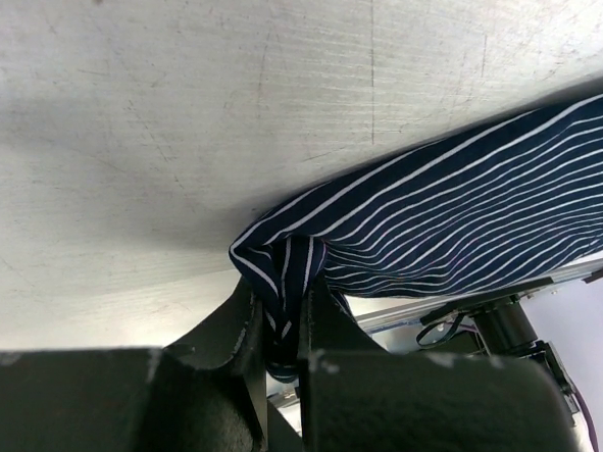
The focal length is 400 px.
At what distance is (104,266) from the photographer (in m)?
0.123

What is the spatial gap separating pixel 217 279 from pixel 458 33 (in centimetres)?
12.0

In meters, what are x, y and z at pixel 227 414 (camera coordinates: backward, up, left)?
(-0.060, -0.029, 0.011)

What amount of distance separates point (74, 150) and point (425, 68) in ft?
0.243

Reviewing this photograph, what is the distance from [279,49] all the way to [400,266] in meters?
0.106

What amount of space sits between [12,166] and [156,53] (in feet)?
0.124

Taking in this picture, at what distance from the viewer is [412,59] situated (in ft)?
0.271

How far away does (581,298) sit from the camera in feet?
2.315

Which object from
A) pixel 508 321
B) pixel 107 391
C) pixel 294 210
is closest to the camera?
pixel 107 391

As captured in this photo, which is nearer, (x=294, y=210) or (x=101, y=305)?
(x=294, y=210)

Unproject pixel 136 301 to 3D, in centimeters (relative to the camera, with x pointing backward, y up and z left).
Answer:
(-15.6, -2.9, 6.4)

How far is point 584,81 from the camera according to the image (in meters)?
0.111

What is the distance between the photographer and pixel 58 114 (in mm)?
69

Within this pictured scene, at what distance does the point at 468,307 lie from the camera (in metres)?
0.487

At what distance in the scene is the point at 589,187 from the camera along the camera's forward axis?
0.473 ft

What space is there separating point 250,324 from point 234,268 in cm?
7.0

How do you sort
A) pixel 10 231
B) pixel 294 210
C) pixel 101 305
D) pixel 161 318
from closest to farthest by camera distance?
pixel 10 231, pixel 294 210, pixel 101 305, pixel 161 318

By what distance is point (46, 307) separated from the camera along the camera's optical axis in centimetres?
13.7

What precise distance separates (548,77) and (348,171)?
2.27 inches

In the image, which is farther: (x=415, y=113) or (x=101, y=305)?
(x=101, y=305)

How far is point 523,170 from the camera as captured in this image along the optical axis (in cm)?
12.6

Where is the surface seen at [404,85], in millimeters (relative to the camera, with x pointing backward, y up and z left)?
(-89, 32, -23)
